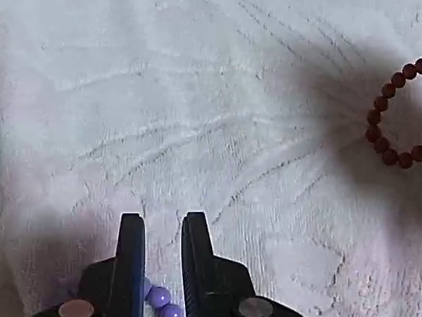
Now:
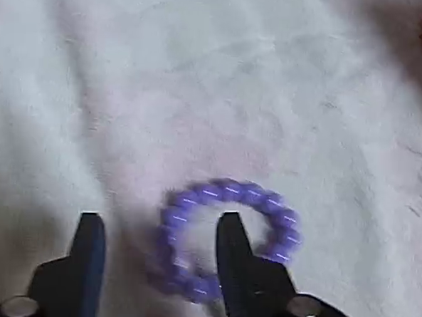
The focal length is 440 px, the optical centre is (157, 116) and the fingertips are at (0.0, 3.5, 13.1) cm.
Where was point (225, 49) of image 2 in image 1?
[141, 134]
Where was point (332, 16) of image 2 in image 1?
[265, 97]
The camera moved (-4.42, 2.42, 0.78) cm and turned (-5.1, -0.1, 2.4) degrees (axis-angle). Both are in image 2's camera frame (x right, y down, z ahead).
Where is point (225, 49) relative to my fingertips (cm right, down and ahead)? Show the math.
Match in image 1: (141, 134)
Lens distortion: small
With the camera's turn undone = (141, 134) rotated by (5.1, 0.1, -2.4) degrees = (142, 95)
Parallax in x = 142 - 225 = -83 px
Pixels from centre = 142 - 157 = -15 px
Depth = (focal length * move right - pixels from centre * move ahead) / parallax = (440 * (-4.42) - (-15) * 0.78) / (-83) = (-1944.8 - (-11.7)) / (-83) = -1933.1 / (-83) = 23.3 cm
Right of the camera = (x - centre x) * depth / focal length = (225 - 157) * 23.3 / 440 = 3.6 cm
Down from the camera = (y - centre y) * depth / focal length = (49 - 116) * 23.3 / 440 = -3.5 cm
Offset = (right, down, depth) - fingertips = (3.6, -3.5, 23.3) - (0.0, 3.5, 13.1) = (3.6, -7.0, 10.2) cm
Between the fingers? no
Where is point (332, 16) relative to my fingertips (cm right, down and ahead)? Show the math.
Match in image 1: (265, 97)
Lens distortion: too large to triangulate
Depth ~ 25.4 cm
Right of the camera ~ 10.9 cm
Down from the camera ~ -6.2 cm
Offset = (right, down, depth) - fingertips = (10.9, -6.2, 25.4) - (0.0, 3.5, 13.1) = (10.9, -9.7, 12.3) cm
Between the fingers? no
